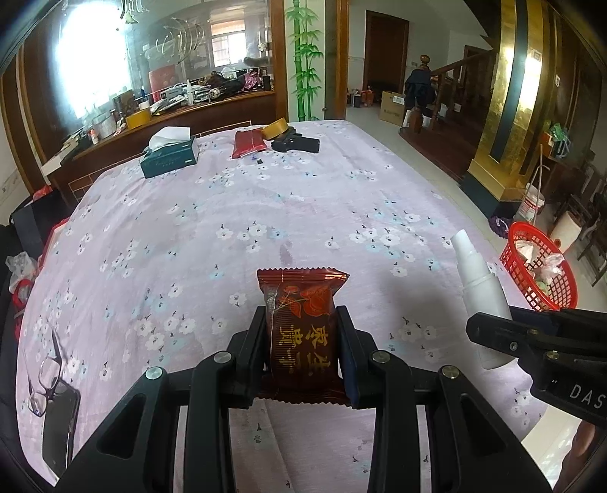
closest between the red pouch at pixel (249,142) and pixel (321,242) = Pixel (321,242).
the green tissue box at pixel (171,156) vs the tape roll at pixel (277,129) closest = The green tissue box.
straight-line distance the flowered tablecloth at pixel (228,212) to the cluttered wooden counter at pixel (182,110) = 643 mm.
